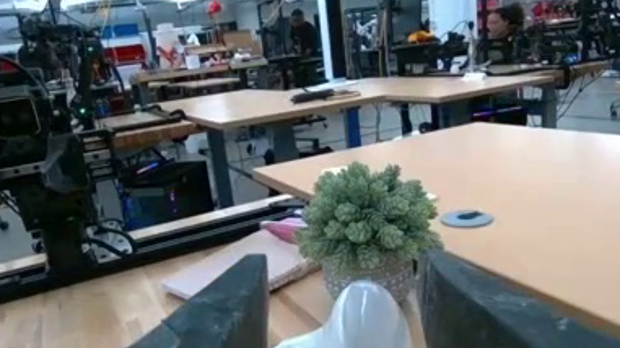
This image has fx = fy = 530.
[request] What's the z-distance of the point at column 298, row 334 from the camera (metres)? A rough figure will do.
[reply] Its depth is about 0.52 m.
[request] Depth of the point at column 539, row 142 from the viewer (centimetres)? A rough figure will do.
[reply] Approximately 128 cm.
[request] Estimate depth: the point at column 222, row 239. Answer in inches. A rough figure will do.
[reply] Its depth is about 31 in.
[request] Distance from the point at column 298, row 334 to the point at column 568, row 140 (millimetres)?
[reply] Close to 993 mm.
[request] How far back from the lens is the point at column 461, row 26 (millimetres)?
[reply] 3776 mm, roughly.
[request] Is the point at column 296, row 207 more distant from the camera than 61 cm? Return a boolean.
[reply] True
